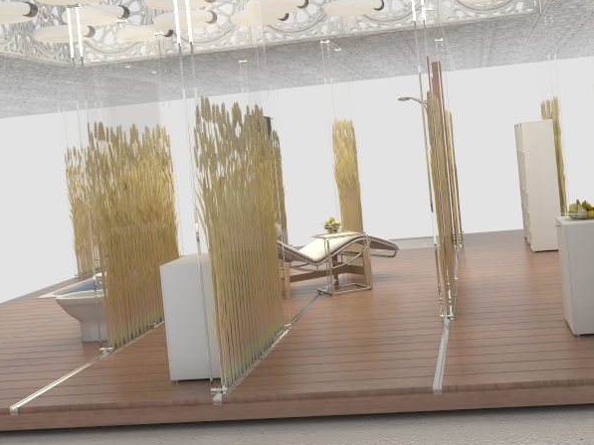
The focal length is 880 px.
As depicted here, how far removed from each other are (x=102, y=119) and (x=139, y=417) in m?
2.55

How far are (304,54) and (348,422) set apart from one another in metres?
8.51

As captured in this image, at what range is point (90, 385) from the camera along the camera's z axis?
5.73m

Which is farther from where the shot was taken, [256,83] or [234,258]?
[256,83]

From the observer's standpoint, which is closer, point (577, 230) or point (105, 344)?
point (577, 230)

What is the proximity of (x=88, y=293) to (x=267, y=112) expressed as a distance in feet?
7.35

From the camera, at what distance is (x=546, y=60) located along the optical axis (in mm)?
9763

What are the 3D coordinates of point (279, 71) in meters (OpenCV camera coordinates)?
(-0.30, -2.57, 14.82)

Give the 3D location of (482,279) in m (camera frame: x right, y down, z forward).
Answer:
(1.75, 0.54, 8.32)

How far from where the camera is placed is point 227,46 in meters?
5.71

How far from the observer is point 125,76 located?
7276 mm

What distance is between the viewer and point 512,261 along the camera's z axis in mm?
9292

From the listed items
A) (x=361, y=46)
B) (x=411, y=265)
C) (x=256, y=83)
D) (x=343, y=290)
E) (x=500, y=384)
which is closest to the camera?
(x=500, y=384)

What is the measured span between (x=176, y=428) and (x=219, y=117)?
1849 millimetres

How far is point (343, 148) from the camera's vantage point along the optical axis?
10.4 meters

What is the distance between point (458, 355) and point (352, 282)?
11.4 feet

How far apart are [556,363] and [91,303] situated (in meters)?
3.75

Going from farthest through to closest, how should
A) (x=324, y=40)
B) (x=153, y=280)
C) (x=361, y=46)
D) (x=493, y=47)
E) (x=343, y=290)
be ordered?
(x=493, y=47) → (x=361, y=46) → (x=324, y=40) → (x=343, y=290) → (x=153, y=280)

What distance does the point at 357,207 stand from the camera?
1112cm

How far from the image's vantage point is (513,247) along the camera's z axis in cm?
1043

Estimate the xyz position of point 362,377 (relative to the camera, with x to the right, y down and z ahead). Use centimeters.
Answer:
(39, 91, 521)

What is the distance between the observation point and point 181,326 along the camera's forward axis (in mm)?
5524

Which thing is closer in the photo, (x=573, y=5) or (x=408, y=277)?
(x=408, y=277)
